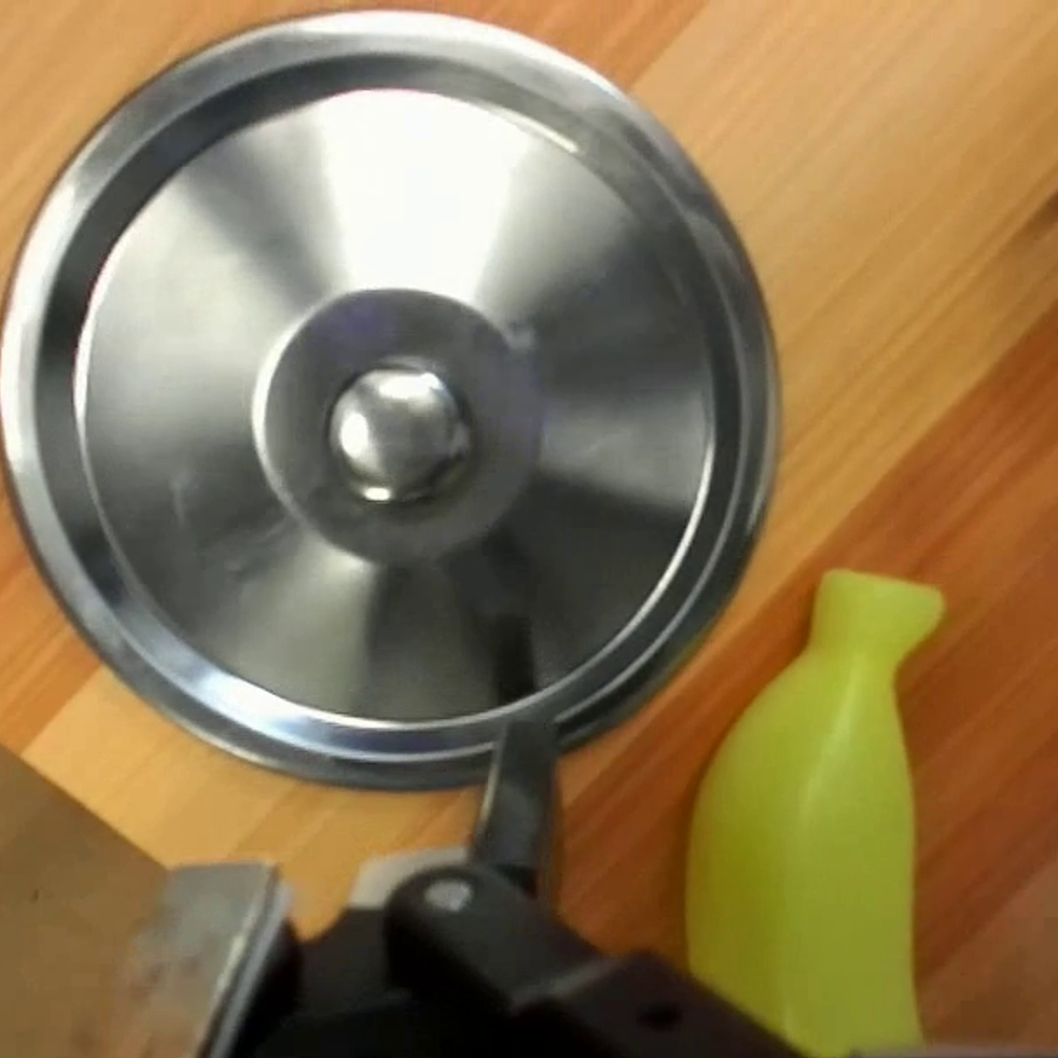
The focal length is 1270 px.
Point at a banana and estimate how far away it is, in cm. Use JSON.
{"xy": [803, 833], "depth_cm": 16.7}
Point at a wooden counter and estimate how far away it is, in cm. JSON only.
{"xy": [1015, 450], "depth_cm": 17.8}
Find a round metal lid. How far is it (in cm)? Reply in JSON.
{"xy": [595, 330], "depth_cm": 16.5}
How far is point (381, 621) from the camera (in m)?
0.171
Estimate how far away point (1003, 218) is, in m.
0.171
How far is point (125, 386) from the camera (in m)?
0.160
